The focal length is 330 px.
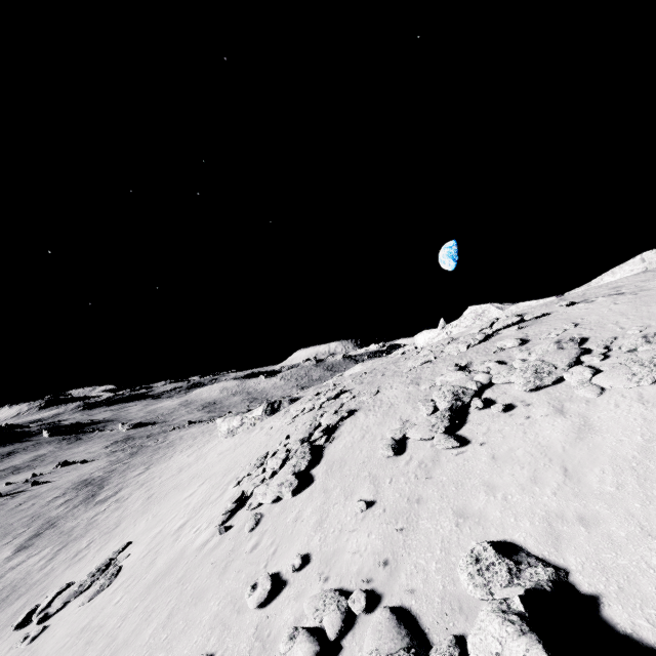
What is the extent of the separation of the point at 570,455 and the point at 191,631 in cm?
1215

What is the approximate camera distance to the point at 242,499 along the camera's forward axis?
16.4m

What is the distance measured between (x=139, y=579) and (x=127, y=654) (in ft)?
15.8

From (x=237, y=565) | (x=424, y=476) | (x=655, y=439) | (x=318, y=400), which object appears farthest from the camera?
(x=318, y=400)

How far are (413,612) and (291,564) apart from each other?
421cm

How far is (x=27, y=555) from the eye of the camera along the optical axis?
25.4 meters

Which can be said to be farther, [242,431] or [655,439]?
[242,431]

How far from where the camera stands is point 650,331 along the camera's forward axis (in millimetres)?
11805

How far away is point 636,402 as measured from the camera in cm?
942

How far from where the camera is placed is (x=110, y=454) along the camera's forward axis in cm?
6172

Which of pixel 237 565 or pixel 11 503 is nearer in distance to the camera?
pixel 237 565

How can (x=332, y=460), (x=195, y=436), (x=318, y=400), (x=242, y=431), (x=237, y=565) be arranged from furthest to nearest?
(x=195, y=436), (x=242, y=431), (x=318, y=400), (x=332, y=460), (x=237, y=565)

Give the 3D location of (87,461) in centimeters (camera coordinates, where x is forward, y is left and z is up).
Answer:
(5909, 4330, -2410)

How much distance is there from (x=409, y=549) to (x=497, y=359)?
414 inches

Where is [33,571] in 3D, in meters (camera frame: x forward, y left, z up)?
(22.30, 20.03, -16.55)

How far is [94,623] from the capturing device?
13.2 m

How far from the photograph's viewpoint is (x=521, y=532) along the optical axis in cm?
771

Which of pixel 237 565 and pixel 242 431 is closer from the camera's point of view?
pixel 237 565

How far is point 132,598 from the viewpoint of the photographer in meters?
13.6

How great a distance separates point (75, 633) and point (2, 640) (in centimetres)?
625

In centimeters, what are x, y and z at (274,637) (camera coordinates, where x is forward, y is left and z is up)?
(831, 136, -783)

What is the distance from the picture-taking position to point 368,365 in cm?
3828

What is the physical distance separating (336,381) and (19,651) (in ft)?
89.7
